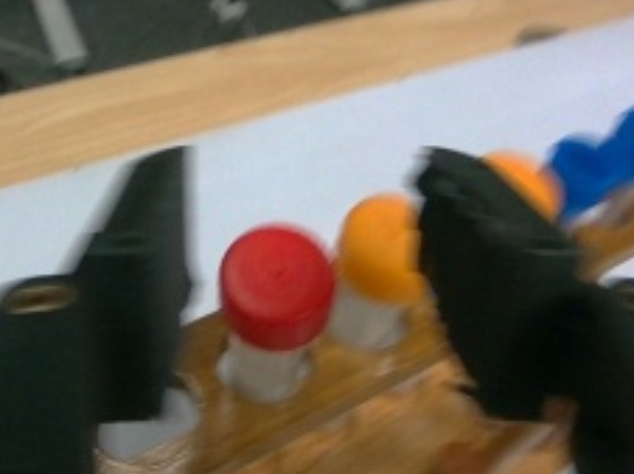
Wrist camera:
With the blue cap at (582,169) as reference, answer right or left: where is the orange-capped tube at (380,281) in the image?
left
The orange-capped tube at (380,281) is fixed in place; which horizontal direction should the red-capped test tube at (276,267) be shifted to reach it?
right
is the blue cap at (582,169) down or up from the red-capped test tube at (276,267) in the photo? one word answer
up
